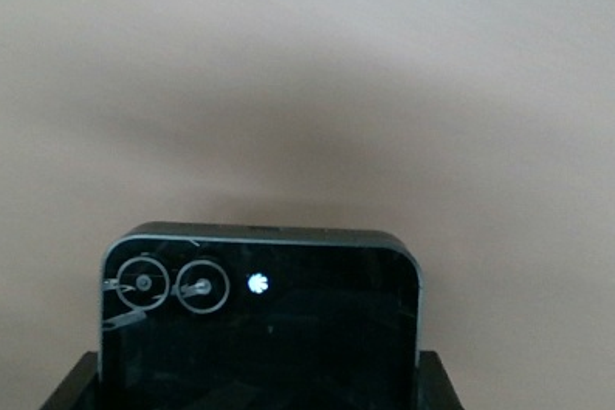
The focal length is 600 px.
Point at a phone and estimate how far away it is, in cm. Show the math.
Location: (259, 342)
Endpoints: (100, 367), (415, 369)
Apparent size = √((415 - 100)² + (369 - 367)²) = 315 px
Physical size ≈ 6.9 cm
Depth = focal length · physical size / apparent size = 600 · 6.9 / 315 = 13.1 cm
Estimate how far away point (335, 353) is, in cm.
13.1
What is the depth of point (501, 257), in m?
0.215
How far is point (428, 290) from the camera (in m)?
0.219
